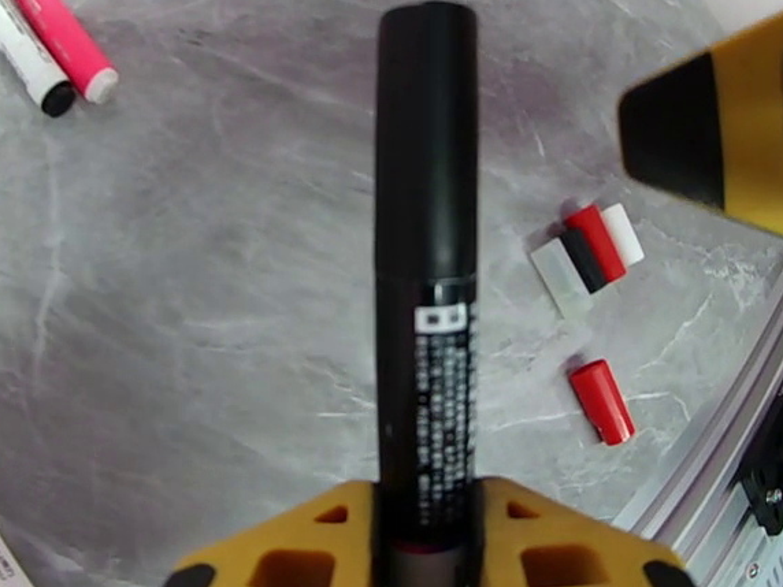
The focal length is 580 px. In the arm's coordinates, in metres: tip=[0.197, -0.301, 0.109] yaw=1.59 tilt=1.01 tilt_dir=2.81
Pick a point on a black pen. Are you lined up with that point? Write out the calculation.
Black pen: at (427, 338)
Spot straight below the gripper: (287, 482)
Gap right in the image ≈ -0.016 m (measured in the arm's xy plane; from this camera angle, the point appears right of the landing spot)
Gap up in the image ≈ 0.023 m
Image right, in the arm's axes = (cos(yaw), sin(yaw)) = (cos(1.59), sin(1.59)) = (-0.019, 1.000)
Image up, in the arm's axes = (-sin(yaw), cos(yaw)) = (-1.000, -0.019)
Move = gap right × image right + gap up × image up = -0.016 × (-0.019, 1.000) + 0.023 × (-1.000, -0.019) = (-0.023, -0.016) m
Goal = tip + move = (0.197, -0.301) + (-0.023, -0.016) = (0.174, -0.317) m
Length of the move = √((-0.023)² + (-0.016)²) = 0.028 m
Lined up (within 0.02 m)? 0.028 ≥ 0.02, so no
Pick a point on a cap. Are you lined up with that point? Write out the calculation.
Cap: at (427, 130)
Spot straight below the gripper: (287, 482)
Gap right in the image ≈ -0.022 m (measured in the arm's xy plane; from this camera angle, the point appears right of the landing spot)
Gap up in the image ≈ 0.047 m
Image right, in the arm's axes = (cos(yaw), sin(yaw)) = (cos(1.59), sin(1.59)) = (-0.019, 1.000)
Image up, in the arm's axes = (-sin(yaw), cos(yaw)) = (-1.000, -0.019)
Move = gap right × image right + gap up × image up = -0.022 × (-0.019, 1.000) + 0.047 × (-1.000, -0.019) = (-0.047, -0.023) m
Goal = tip + move = (0.197, -0.301) + (-0.047, -0.023) = (0.150, -0.324) m
Length of the move = √((-0.047)² + (-0.023)²) = 0.052 m
Lined up (within 0.02 m)? 0.052 ≥ 0.02, so no
